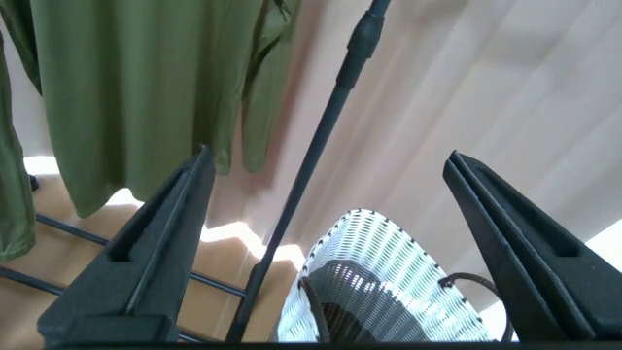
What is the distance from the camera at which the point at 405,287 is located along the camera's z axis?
2.227 ft

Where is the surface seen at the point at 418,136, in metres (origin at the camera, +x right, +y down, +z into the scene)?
(0.260, -0.097, 0.766)

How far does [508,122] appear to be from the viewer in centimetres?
73.1

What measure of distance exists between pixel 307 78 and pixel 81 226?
0.670 metres

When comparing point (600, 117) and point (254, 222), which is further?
point (254, 222)

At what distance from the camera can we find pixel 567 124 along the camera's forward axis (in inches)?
27.13

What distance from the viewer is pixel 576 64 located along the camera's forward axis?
0.629 m

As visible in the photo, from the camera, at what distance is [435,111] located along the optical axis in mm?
719

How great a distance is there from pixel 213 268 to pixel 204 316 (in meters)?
0.138

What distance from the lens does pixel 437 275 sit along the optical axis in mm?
614

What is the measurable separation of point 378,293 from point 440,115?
43.8cm

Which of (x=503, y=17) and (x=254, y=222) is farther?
(x=254, y=222)

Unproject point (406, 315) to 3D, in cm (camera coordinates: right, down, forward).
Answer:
(21.0, 30.6, 69.2)

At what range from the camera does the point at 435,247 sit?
99.8 centimetres

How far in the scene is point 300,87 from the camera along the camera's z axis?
68.7 centimetres

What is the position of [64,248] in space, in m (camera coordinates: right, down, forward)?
(-0.584, 0.169, 0.733)

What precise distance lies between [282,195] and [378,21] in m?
0.601

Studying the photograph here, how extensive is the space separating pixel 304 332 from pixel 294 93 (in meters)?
0.474

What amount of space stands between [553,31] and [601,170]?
0.344 meters

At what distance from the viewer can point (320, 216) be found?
0.937 meters
